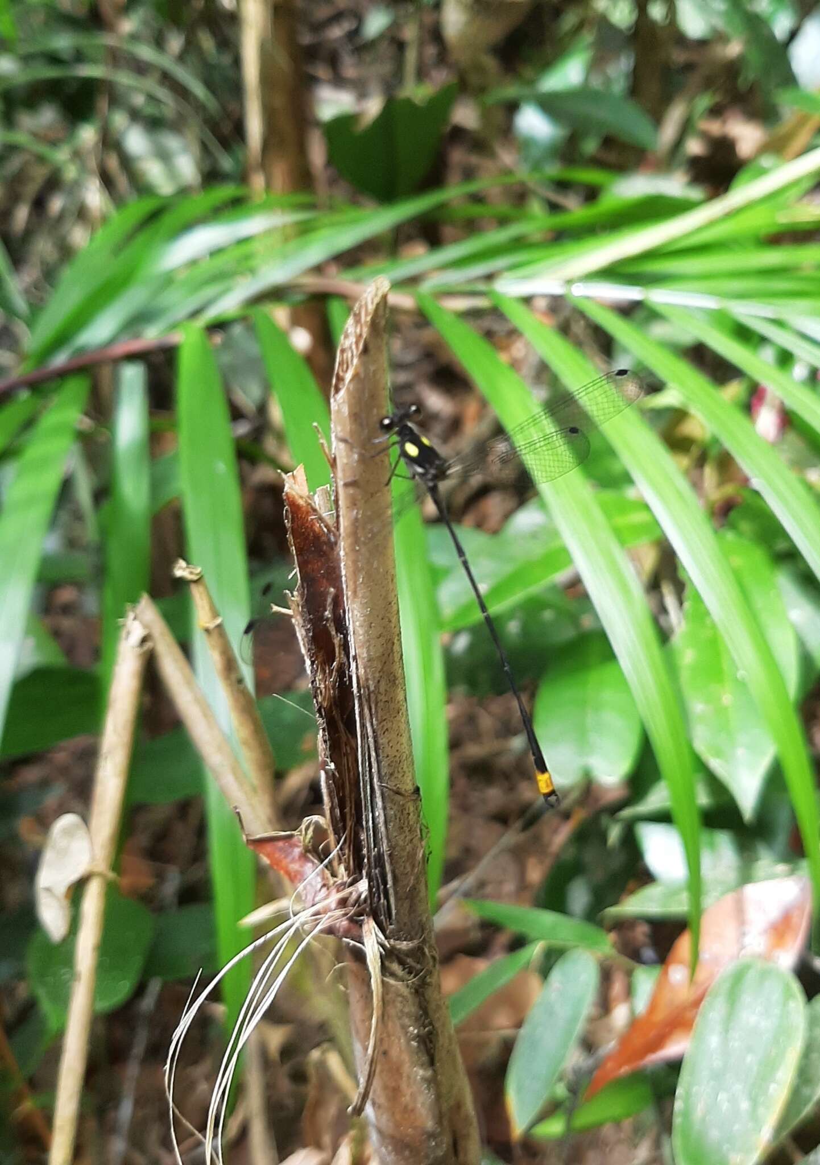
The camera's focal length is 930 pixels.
The estimated width of the broad green leaf at 233,611 is 0.3 inches.
